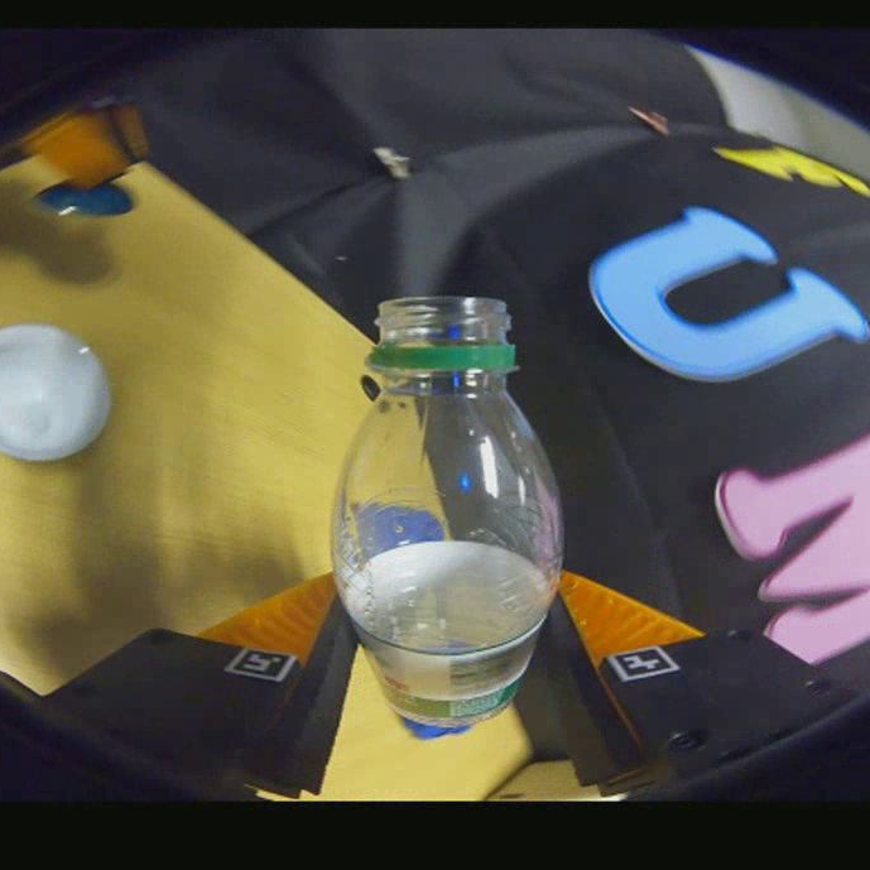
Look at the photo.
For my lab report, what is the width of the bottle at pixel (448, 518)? A gripper closing on the bottle at pixel (448, 518) needs an opening of about 0.058 m.
